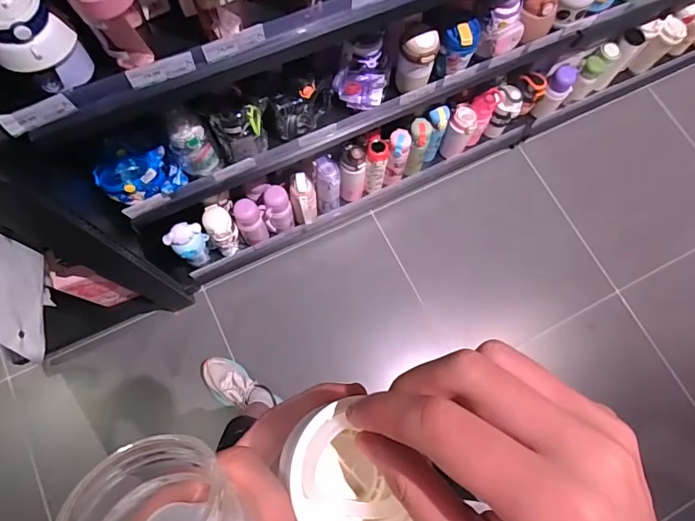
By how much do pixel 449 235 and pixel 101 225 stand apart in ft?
3.387

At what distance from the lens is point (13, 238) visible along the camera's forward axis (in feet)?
2.499

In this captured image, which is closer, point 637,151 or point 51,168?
point 51,168

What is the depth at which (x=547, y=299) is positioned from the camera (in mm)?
1468

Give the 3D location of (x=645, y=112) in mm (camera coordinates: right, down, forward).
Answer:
(989, -493, 1482)

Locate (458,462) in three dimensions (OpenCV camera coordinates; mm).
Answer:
(33, 61, 134)

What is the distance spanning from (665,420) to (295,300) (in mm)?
1200

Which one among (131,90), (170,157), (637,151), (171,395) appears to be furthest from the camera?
(637,151)

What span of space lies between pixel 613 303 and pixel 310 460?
150.9 centimetres

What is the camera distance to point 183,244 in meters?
1.115

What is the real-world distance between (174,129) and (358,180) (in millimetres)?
563

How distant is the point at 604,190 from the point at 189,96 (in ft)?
4.333

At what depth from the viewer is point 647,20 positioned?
4.573ft

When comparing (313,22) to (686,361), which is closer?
(313,22)

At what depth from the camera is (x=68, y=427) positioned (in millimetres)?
1478

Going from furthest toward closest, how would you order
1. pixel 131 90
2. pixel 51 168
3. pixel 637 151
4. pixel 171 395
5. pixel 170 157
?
pixel 637 151 > pixel 171 395 > pixel 170 157 > pixel 51 168 > pixel 131 90

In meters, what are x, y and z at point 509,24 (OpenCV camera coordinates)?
(0.365, -0.530, 1.003)

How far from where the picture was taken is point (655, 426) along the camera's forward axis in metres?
1.371

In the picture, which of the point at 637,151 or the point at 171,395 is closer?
the point at 171,395

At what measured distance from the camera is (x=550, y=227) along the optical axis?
1.503 metres

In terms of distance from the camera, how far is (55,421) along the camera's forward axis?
1446 mm

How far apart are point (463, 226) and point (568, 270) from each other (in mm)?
369

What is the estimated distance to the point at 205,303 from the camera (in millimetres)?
1382
